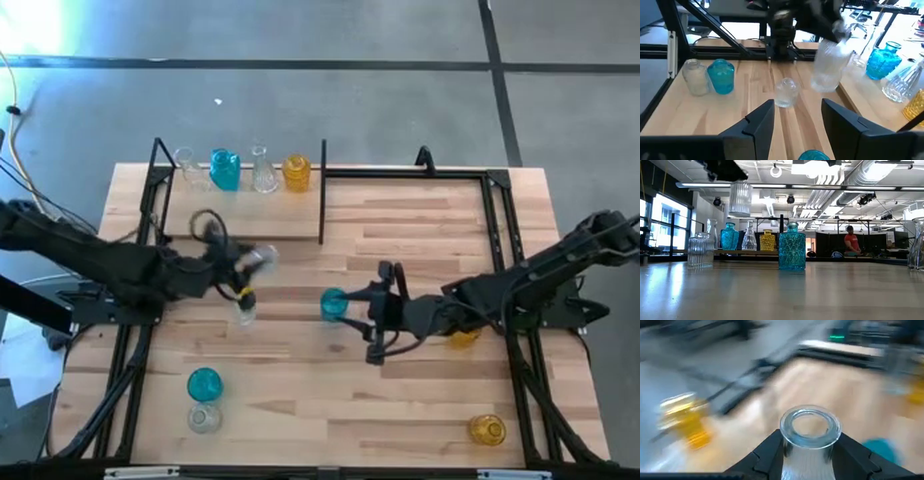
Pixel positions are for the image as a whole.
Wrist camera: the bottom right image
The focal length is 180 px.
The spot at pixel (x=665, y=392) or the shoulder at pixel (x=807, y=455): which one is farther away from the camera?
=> The spot at pixel (x=665, y=392) is further away.
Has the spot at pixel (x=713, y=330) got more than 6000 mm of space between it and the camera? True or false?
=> False.
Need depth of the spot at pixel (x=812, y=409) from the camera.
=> Looks like 102 mm.
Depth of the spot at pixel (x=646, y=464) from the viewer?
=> Somewhere near 292 mm.
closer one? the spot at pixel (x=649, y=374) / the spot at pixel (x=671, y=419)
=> The nearer one is the spot at pixel (x=671, y=419).
